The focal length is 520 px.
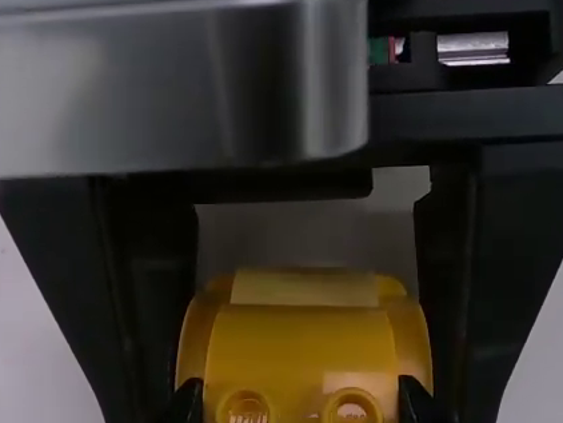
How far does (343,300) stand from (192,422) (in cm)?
3.8

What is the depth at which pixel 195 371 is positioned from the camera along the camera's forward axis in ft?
0.32

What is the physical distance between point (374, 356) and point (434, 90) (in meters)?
0.05

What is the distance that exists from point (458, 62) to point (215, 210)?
9.2 cm

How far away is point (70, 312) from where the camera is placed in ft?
0.31

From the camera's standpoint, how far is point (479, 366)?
0.09m

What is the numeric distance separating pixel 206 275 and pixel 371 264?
0.158ft

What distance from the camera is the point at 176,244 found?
13.1cm

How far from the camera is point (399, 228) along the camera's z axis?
0.16 meters

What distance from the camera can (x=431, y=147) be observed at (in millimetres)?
85

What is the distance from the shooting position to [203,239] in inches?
6.16

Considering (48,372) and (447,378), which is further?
(48,372)

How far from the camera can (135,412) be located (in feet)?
0.33

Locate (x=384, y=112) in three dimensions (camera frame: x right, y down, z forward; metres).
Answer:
(0.016, -0.015, 0.082)

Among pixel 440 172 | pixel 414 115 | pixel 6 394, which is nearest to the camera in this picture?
pixel 414 115

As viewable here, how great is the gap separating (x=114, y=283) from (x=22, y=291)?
74 mm

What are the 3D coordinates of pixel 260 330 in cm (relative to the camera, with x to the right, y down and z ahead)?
(-0.4, 2.1, 9.3)

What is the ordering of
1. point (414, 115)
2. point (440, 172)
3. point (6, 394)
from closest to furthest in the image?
point (414, 115) < point (440, 172) < point (6, 394)

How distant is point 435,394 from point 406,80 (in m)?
0.06

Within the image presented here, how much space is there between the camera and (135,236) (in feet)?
0.34

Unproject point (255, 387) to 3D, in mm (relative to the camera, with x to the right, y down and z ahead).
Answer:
(-4, 29, 85)

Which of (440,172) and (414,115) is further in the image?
(440,172)
